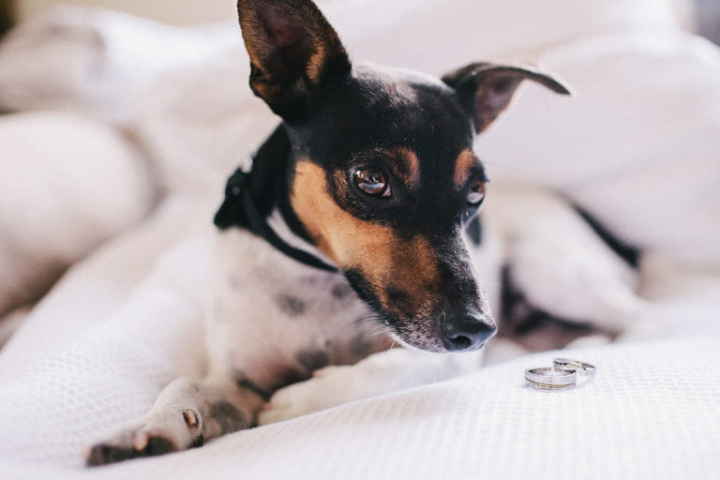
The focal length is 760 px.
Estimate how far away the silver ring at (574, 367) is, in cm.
34.5
